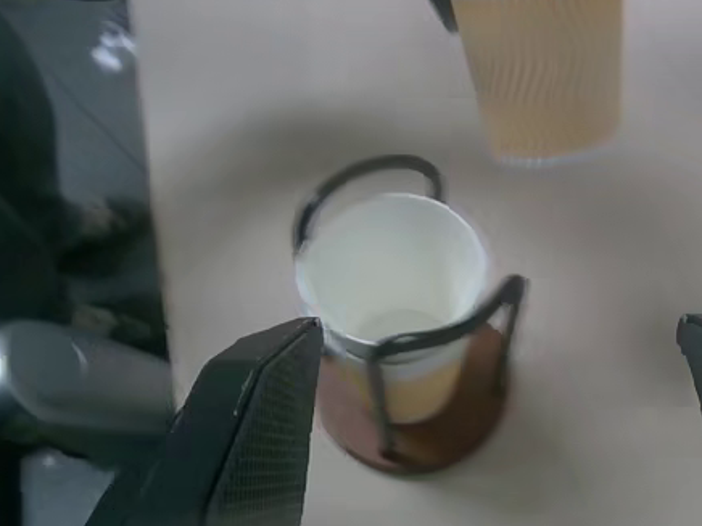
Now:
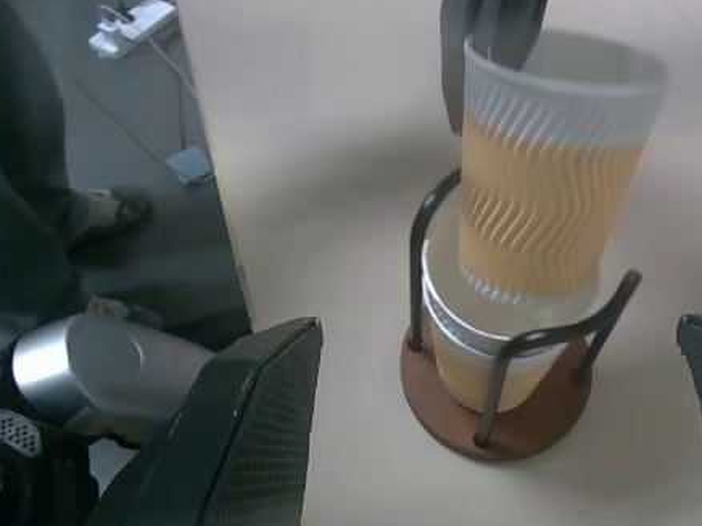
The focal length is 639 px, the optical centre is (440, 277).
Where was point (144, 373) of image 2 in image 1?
[86, 381]
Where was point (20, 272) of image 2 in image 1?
[4, 280]
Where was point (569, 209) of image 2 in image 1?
moved
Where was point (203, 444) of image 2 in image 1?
on the gripper
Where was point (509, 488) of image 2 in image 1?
[418, 503]
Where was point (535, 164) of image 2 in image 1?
moved
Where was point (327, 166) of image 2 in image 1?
[260, 170]
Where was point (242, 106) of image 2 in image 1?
[181, 111]
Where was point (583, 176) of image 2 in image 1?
moved
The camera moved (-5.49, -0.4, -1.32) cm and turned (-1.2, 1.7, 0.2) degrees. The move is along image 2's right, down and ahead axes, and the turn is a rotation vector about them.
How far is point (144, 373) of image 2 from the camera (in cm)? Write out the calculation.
In image 1: (86, 381)
Lens distortion: small
Without the rotation = (86, 381) rotated by (1.2, -1.7, -0.2) degrees = (62, 370)
Disparity in x = 62 − 144 = -82 px
Pixels from centre = 62 − 440 = -378 px
Depth = (focal length × move right − pixels from centre × move ahead) ÷ disparity = (639 × (-5.49) − (-378) × (-1.32)) ÷ (-82) = (-3508.11 − 498.96) ÷ (-82) = -4007.07 ÷ (-82) = 48.9 cm
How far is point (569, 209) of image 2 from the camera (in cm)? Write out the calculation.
In image 1: it moved, so can't triangulate
Estimated depth ≈ 20.5 cm
